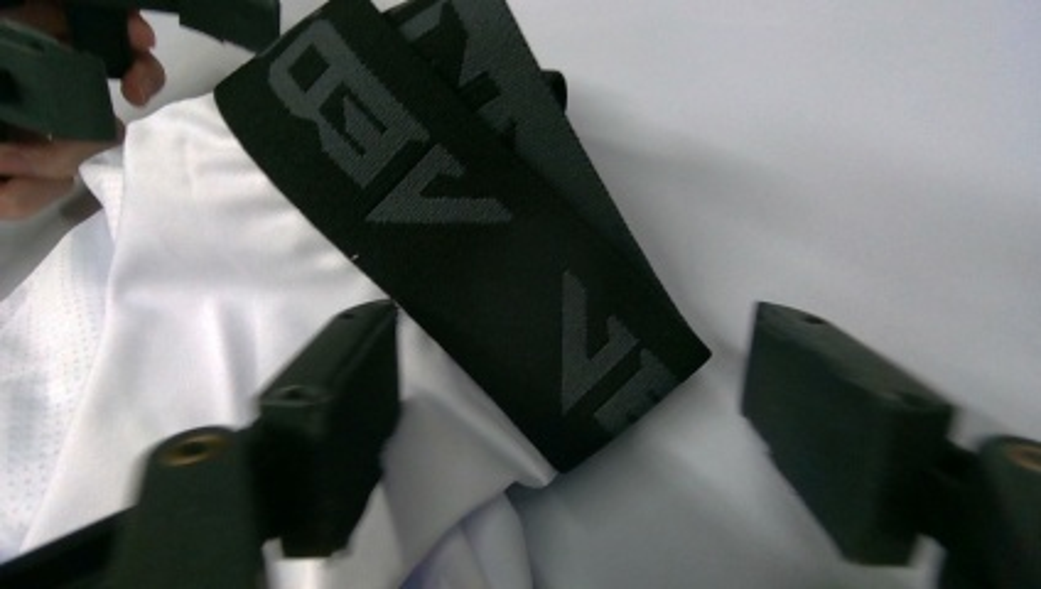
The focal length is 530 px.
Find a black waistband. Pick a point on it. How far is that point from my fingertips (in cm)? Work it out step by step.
Where the fingertips would meet: at (561, 335), depth ~ 11.2 cm
Black waistband: at (492, 231), depth ~ 9.8 cm
Forward = object depth - fingertip depth = 9.8 - 11.2 = -1.4 cm
Right of the fingertips ~ -1.4 cm
Down from the fingertips ~ -2.0 cm
Total distance = sqrt(forward**2 + right**2 + down**2) = sqrt((-1.4)**2 + (-1.4)**2 + (-2.0)**2) = 2.8 cm
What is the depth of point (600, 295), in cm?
9.8
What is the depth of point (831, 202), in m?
0.117
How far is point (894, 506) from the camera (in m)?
0.063
